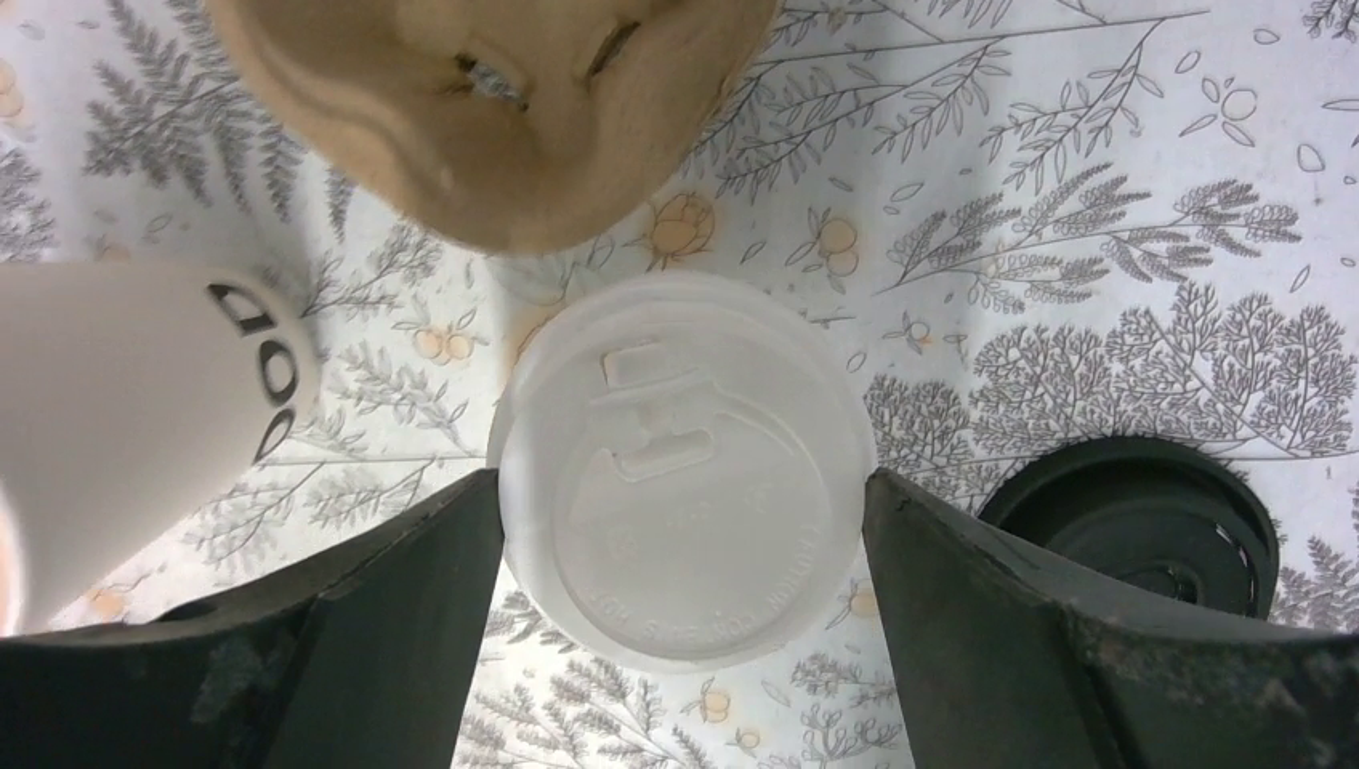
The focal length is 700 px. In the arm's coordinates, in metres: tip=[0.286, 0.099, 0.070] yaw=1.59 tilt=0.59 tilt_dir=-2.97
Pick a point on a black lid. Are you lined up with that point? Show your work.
Black lid: pixel (1125, 503)
Where the gripper would land: (682, 477)
Error right in the picture: about 0.120 m
Error up in the picture: about -0.026 m
Picture right, in the arm's axes = (cos(yaw), sin(yaw)) = (cos(1.59), sin(1.59)) = (-0.019, 1.000)
Picture up, in the arm's axes = (-sin(yaw), cos(yaw)) = (-1.000, -0.019)
Move = error right * picture right + error up * picture up = 0.120 * (-0.019, 1.000) + (-0.026) * (-1.000, -0.019) = (0.024, 0.120) m
Goal = tip + move = (0.286, 0.099) + (0.024, 0.120) = (0.310, 0.219) m
Distance to move = sqrt(0.024^2 + 0.120^2) = 0.122 m
Lined up (within 0.02 m)? 0.122 >= 0.02, so no
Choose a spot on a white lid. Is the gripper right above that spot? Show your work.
White lid: pixel (681, 433)
Where the gripper would land: (682, 477)
Error right in the picture: about -0.001 m
Error up in the picture: about 0.010 m
Picture right, in the arm's axes = (cos(yaw), sin(yaw)) = (cos(1.59), sin(1.59)) = (-0.019, 1.000)
Picture up, in the arm's axes = (-sin(yaw), cos(yaw)) = (-1.000, -0.019)
Move = error right * picture right + error up * picture up = -0.001 * (-0.019, 1.000) + 0.010 * (-1.000, -0.019) = (-0.010, -0.001) m
Goal = tip + move = (0.286, 0.099) + (-0.010, -0.001) = (0.276, 0.098) m
Distance to move = sqrt((-0.010)^2 + (-0.001)^2) = 0.010 m
Lined up (within 0.02 m)? 0.010 < 0.02, so yes
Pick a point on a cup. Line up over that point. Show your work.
Cup: pixel (157, 353)
Where the gripper would land: (682, 477)
Error right in the picture: about -0.125 m
Error up in the picture: about 0.023 m
Picture right, in the arm's axes = (cos(yaw), sin(yaw)) = (cos(1.59), sin(1.59)) = (-0.019, 1.000)
Picture up, in the arm's axes = (-sin(yaw), cos(yaw)) = (-1.000, -0.019)
Move = error right * picture right + error up * picture up = -0.125 * (-0.019, 1.000) + 0.023 * (-1.000, -0.019) = (-0.021, -0.125) m
Goal = tip + move = (0.286, 0.099) + (-0.021, -0.125) = (0.265, -0.026) m
Distance to move = sqrt((-0.021)^2 + (-0.125)^2) = 0.127 m
Lined up before the move (within 0.02 m)? 0.127 >= 0.02, so no
